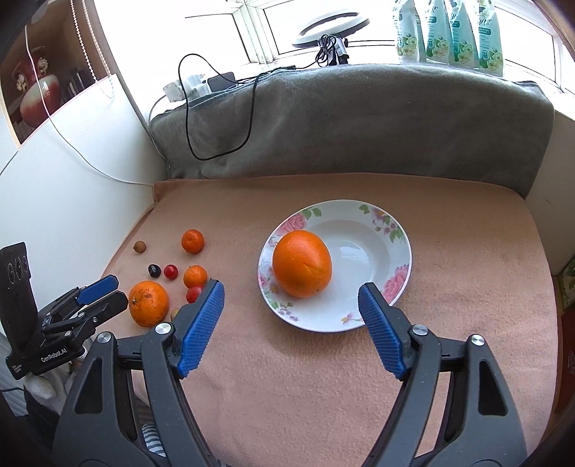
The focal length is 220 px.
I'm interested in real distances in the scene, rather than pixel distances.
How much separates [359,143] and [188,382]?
40.5 centimetres

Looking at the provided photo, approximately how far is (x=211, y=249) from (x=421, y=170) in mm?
373

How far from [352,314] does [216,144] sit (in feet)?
1.254

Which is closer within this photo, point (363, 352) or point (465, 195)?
point (363, 352)

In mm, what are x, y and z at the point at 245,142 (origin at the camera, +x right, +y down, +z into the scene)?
(-73, -141, 346)

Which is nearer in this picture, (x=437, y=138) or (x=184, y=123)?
(x=437, y=138)

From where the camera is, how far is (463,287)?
0.624 ft

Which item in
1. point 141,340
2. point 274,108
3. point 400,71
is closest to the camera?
point 141,340

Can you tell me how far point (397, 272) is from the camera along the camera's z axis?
214mm

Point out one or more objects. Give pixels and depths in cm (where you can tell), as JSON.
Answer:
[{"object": "grey folded blanket", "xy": [359, 117], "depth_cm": 27.4}, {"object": "white wall", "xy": [72, 187]}, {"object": "floral plate", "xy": [395, 250], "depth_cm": 23.3}, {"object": "black cable", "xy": [249, 107]}, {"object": "ring light", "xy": [334, 25]}]

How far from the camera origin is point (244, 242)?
0.346 metres

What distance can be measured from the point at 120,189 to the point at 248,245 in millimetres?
394

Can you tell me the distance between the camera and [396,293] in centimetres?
19.4

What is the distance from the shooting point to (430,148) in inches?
10.54

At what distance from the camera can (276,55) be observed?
34.69 inches

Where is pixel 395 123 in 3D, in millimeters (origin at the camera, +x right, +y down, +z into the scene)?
(149, -146, 261)

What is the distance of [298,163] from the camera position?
0.363 metres

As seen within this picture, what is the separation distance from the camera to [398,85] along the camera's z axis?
21.9 cm
